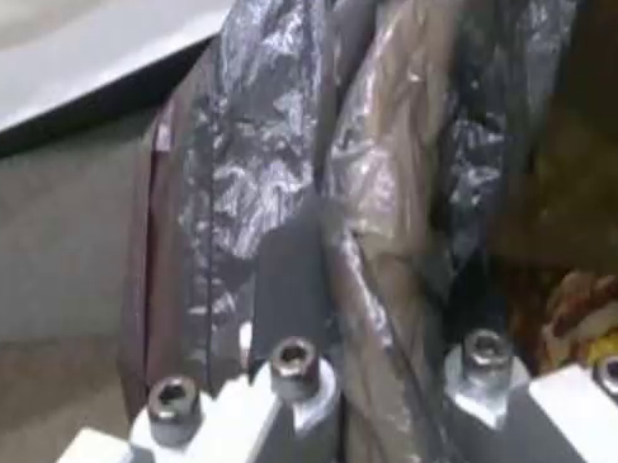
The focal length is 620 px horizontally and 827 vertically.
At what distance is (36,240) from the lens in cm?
50.5

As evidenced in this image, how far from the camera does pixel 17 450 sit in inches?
20.51

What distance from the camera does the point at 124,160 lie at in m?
0.474

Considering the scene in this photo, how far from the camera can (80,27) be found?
0.336 meters

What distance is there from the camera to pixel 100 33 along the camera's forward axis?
0.341 metres

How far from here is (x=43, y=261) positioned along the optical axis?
52.4cm

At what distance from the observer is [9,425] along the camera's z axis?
532mm

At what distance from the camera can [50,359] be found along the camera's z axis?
566 mm

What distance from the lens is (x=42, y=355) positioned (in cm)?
56.7
